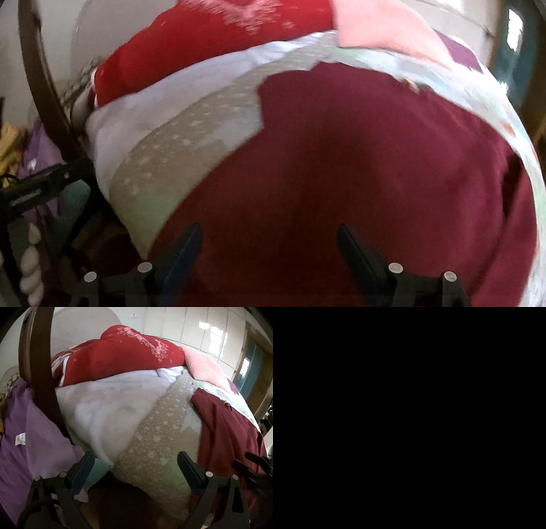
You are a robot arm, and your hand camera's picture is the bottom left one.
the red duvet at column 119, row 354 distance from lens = 33.3 cm
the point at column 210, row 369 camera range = 51.2 cm
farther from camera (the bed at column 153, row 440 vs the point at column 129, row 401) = the point at column 129, row 401
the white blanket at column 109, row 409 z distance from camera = 25.2 cm
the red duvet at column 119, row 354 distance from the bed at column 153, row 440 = 32.9 cm
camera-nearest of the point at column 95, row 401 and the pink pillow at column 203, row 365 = the point at column 95, row 401
